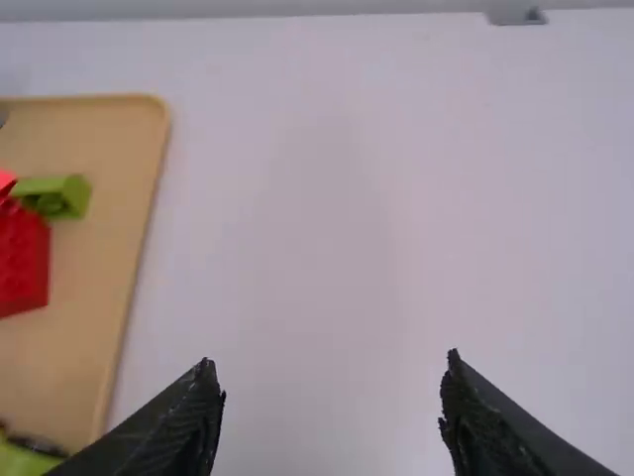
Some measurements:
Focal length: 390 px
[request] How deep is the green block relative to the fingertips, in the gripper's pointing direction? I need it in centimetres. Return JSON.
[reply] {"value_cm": 18.1}
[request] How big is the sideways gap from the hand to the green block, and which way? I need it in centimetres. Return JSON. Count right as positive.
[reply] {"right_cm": -18.6}
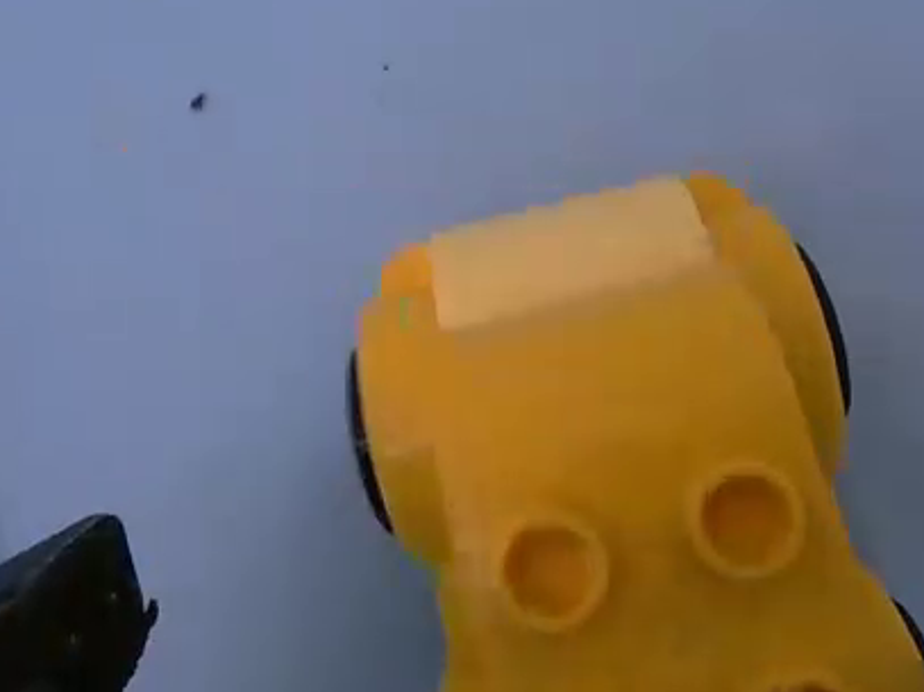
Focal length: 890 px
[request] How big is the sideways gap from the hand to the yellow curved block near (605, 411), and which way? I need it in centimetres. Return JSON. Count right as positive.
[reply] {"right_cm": 0.3}
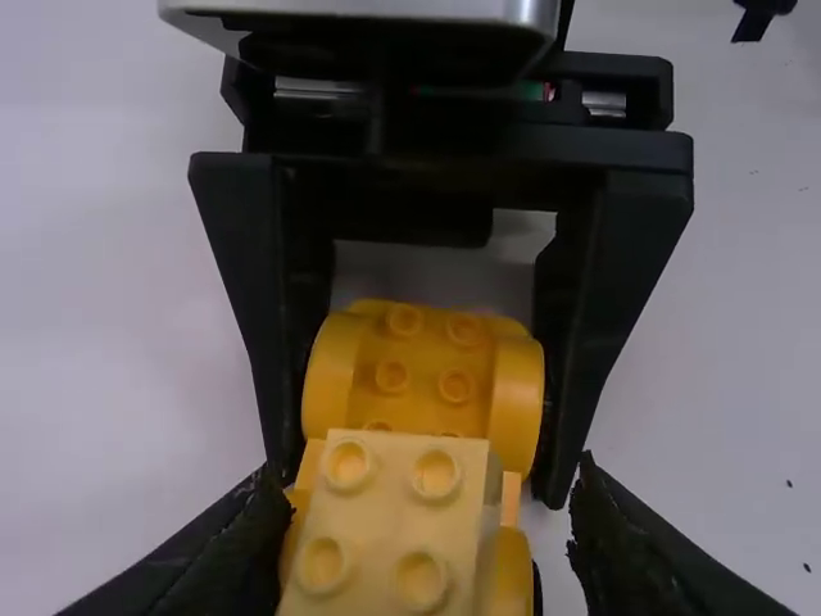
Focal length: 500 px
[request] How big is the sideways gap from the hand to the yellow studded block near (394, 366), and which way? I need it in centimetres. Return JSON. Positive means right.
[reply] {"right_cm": -0.7}
